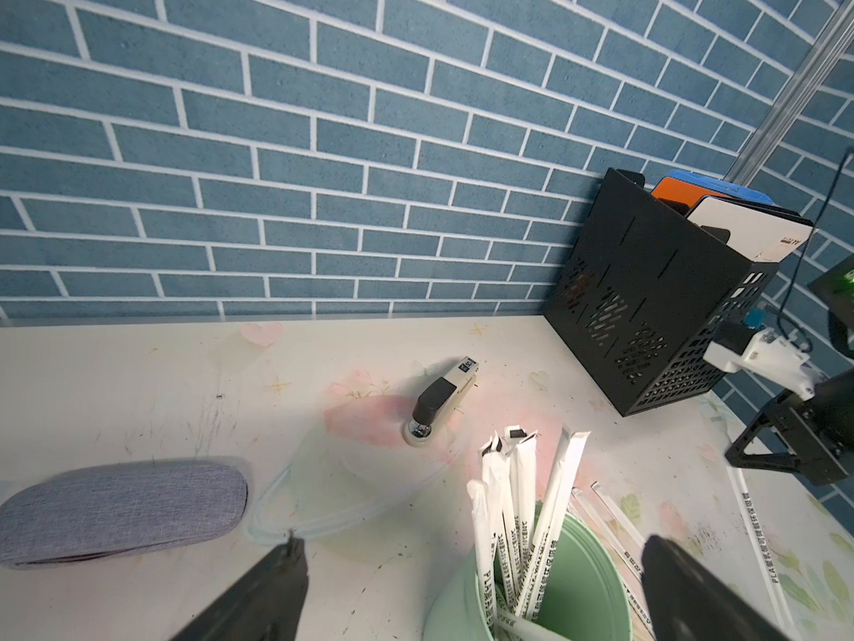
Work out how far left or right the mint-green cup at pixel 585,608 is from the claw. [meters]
right 0.076m
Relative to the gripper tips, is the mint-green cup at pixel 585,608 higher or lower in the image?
lower
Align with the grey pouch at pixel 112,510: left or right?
left
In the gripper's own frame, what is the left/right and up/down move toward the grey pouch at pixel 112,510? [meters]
left 0.290m, down 0.154m
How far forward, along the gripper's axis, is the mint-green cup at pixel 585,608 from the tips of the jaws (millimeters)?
77mm
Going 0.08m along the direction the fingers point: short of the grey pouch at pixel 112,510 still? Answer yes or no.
yes
